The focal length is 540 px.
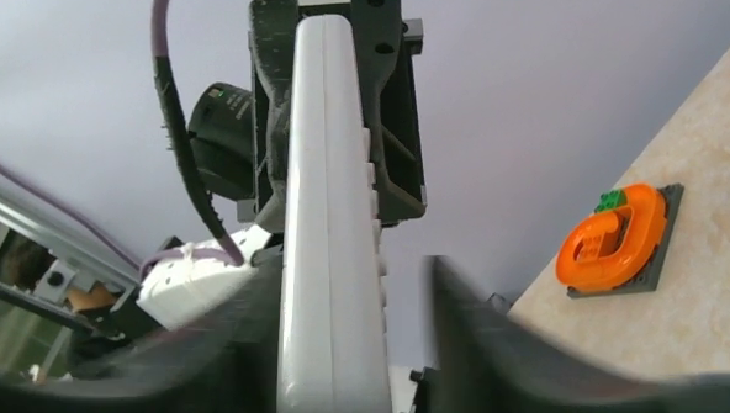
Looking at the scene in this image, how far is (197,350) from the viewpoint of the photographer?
82 mm

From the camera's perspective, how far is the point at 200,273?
43.0 centimetres

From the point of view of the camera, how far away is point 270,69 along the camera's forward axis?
199 millimetres

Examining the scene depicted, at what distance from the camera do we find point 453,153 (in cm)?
74.9

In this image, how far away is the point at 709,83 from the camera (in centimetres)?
62.4

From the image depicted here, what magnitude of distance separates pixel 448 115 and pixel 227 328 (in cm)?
66.9

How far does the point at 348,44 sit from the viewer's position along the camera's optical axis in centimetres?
14.3

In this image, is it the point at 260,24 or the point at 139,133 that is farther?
the point at 139,133

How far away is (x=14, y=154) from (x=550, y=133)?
77.6 cm

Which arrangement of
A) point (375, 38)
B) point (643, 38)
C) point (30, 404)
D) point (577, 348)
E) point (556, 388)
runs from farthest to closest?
point (643, 38), point (577, 348), point (375, 38), point (556, 388), point (30, 404)

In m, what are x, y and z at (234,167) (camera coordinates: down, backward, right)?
(-0.023, -0.310, -0.075)

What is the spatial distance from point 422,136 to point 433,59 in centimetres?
10.6

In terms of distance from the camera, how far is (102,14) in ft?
2.31

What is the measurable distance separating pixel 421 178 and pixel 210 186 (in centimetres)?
16.6

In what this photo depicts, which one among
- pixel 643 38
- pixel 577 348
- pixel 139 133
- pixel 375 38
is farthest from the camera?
pixel 139 133

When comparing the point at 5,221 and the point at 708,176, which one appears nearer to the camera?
the point at 708,176

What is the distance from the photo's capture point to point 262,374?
0.09m

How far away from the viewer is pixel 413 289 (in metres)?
0.83

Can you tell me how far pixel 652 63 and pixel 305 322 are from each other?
0.76 metres

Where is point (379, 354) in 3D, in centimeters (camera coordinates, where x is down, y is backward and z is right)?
(2.0, -7.5, 0.2)

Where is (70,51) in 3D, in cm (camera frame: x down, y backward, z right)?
(-21.3, -72.5, -40.2)

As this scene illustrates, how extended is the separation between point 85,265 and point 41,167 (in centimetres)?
16.0

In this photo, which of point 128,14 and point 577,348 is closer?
point 577,348
